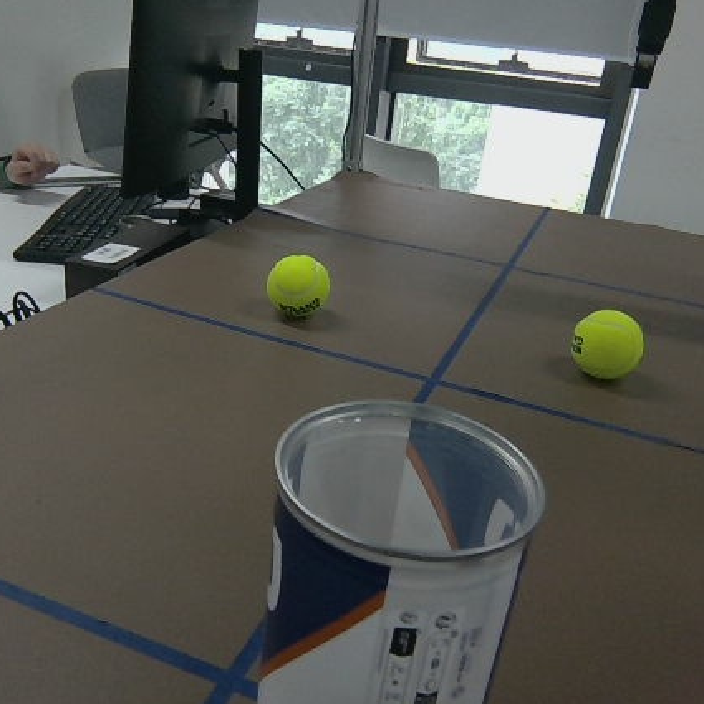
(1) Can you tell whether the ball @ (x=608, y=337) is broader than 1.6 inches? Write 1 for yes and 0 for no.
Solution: 1
